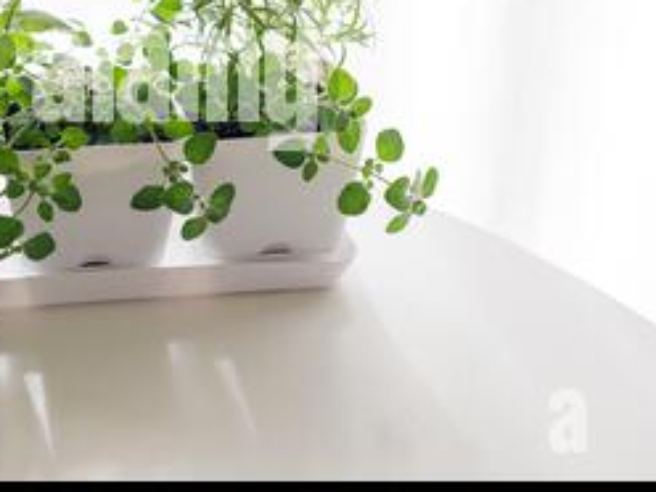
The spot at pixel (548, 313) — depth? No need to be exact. 153 cm
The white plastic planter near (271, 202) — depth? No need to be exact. 151 cm
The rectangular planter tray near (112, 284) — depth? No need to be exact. 153 cm
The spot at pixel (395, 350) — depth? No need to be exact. 148 cm
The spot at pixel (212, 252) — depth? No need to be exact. 155 cm
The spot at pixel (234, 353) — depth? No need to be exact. 148 cm
